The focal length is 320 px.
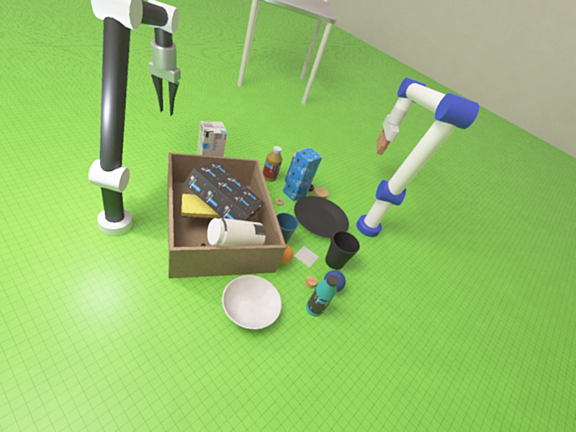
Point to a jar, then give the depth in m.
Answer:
(235, 232), 0.821 m

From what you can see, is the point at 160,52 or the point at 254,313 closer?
the point at 254,313

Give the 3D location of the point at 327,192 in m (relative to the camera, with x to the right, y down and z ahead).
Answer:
(0.158, -0.094, 1.293)

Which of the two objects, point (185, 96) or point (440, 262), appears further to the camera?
point (185, 96)

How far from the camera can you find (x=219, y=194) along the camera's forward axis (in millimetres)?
895

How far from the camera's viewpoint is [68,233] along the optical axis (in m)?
0.86

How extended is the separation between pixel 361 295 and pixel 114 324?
2.206 feet

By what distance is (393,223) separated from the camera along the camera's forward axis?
51.36 inches

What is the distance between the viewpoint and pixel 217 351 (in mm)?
754

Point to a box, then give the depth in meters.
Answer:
(223, 192), 0.902 meters

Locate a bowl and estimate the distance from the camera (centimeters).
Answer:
(251, 302), 86.7 centimeters

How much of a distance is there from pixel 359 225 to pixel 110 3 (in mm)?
950

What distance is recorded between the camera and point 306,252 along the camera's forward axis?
3.460 feet

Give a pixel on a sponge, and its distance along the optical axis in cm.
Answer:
(196, 208), 93.8 cm

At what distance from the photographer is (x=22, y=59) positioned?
4.570 feet

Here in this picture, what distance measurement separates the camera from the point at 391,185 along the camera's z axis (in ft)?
3.48

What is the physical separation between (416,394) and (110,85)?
1022 millimetres

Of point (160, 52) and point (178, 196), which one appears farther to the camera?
point (178, 196)

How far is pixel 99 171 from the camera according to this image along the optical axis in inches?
30.38

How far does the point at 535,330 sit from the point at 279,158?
1.07 meters

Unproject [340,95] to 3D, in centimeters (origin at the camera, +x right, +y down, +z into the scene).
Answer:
(35.5, -80.9, 216.0)
